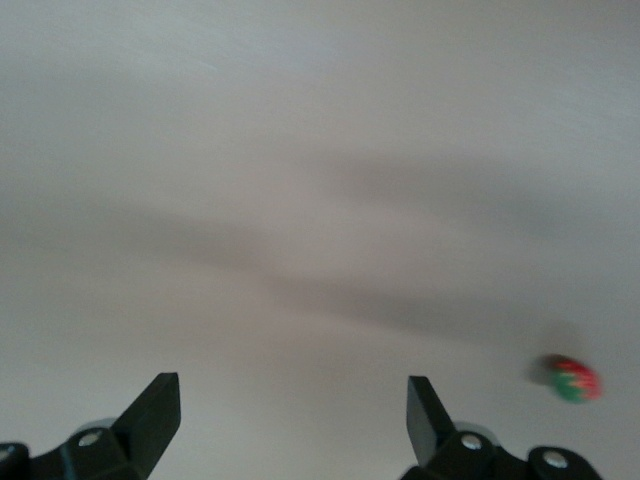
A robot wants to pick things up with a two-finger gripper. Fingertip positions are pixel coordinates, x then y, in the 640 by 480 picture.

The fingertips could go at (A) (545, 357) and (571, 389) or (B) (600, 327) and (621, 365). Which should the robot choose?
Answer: A

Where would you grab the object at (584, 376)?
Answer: [[537, 385], [594, 353]]

